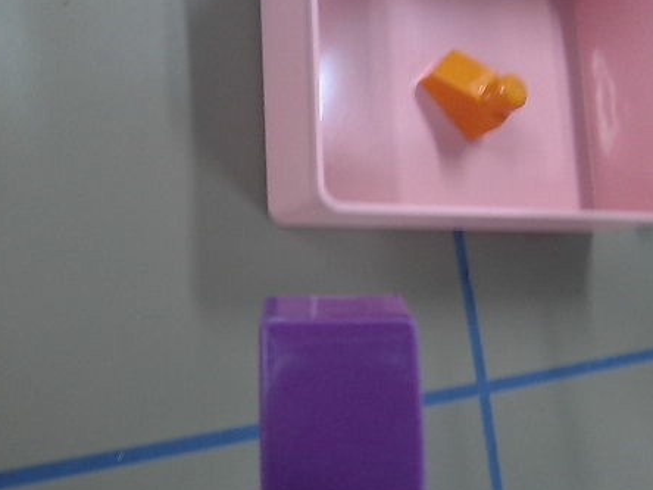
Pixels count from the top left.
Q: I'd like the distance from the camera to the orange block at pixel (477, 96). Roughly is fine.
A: Roughly 20 inches from the viewpoint.
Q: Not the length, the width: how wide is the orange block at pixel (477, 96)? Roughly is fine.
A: About 2 inches.
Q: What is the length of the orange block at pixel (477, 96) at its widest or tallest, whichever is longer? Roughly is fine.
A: It comes to about 3 inches.
